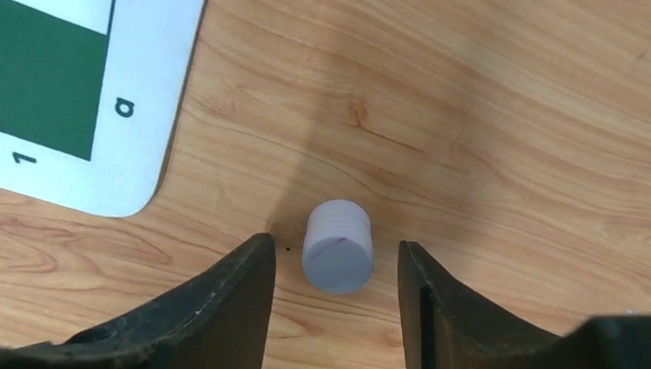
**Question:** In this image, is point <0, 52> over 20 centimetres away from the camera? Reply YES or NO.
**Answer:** NO.

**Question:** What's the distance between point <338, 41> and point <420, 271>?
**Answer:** ~6.2 centimetres.

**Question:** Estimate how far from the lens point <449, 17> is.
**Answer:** ~12.2 centimetres.

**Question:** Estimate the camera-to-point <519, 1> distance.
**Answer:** ~11.9 centimetres.

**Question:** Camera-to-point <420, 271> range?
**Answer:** ~11.0 centimetres.

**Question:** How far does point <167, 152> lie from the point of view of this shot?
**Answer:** ~14.1 centimetres.

